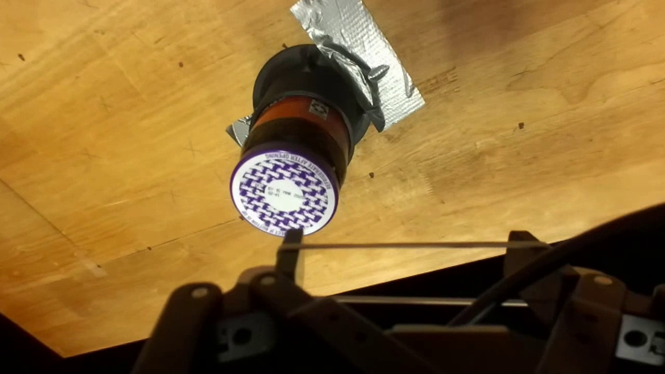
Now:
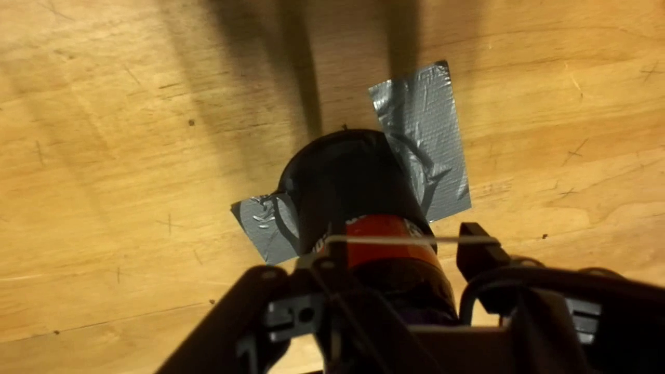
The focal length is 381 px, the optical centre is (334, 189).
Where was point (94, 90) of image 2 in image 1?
[120, 53]
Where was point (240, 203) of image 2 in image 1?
[232, 126]
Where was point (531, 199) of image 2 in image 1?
[484, 86]
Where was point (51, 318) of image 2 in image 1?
[143, 236]
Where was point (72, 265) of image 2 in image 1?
[144, 190]
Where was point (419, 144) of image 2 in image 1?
[348, 48]
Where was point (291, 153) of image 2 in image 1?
[254, 76]
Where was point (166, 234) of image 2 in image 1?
[192, 158]
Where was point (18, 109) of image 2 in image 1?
[86, 75]
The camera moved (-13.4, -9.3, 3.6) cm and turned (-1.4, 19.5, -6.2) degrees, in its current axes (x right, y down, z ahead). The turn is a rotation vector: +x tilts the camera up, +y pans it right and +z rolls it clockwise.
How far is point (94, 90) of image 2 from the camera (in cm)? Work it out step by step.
Same point in image 1: (120, 53)
Lens distortion: small
With the camera's turn undone = (120, 53) rotated by (1.4, -19.5, 6.2) degrees = (-81, -41)
Shift in x = -81 - 94 = -175 px
Pixels from centre = -81 - 334 = -415 px
Depth = (focal length * move right - pixels from centre * move ahead) / shift = (381 * (-13.4) - (-415) * 3.6) / (-175) = (-5105.4 - (-1494)) / (-175) = -3611.4 / (-175) = 20.6 cm
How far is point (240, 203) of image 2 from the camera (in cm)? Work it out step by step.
Same point in image 1: (232, 126)
Lens distortion: small
With the camera's turn undone = (232, 126) rotated by (1.4, -19.5, 6.2) degrees = (82, 84)
Shift in x = 82 - 240 = -158 px
Pixels from centre = 82 - 334 = -252 px
Depth = (focal length * move right - pixels from centre * move ahead) / shift = (381 * (-13.4) - (-252) * 3.6) / (-158) = (-5105.4 - (-907.2)) / (-158) = -4198.2 / (-158) = 26.6 cm
